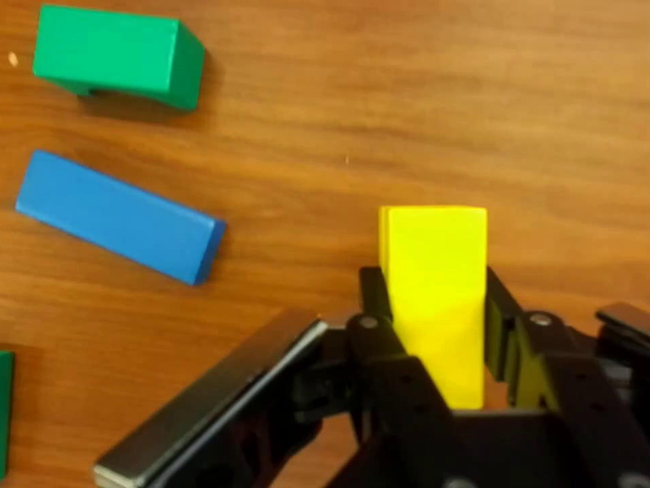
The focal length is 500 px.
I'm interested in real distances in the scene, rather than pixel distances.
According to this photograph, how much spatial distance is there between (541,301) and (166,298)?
16.7cm

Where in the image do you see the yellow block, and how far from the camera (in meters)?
(436, 301), 0.150 meters

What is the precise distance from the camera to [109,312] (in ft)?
0.776

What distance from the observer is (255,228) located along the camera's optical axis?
228 millimetres

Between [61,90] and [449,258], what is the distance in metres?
0.202

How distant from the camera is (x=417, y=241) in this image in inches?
5.91

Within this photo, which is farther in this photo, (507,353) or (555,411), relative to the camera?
(507,353)

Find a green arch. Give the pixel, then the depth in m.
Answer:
[112,55], 0.206 m

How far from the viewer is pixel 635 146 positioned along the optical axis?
20.4cm

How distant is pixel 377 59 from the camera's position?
0.221 meters

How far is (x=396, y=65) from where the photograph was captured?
219mm

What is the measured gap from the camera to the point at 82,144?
9.43 inches

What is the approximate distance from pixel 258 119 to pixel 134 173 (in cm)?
6.4

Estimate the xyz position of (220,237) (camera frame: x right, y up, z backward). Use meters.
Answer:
(-0.046, 0.003, -0.224)

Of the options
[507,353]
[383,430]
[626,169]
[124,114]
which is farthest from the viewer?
[124,114]

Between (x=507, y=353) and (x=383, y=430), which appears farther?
(x=507, y=353)

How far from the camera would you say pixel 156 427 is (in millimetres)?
88

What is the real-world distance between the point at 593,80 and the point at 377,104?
92mm

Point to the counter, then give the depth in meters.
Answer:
(625,135), 0.205 meters

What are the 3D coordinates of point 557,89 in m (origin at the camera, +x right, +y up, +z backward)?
(0.100, 0.066, -0.209)
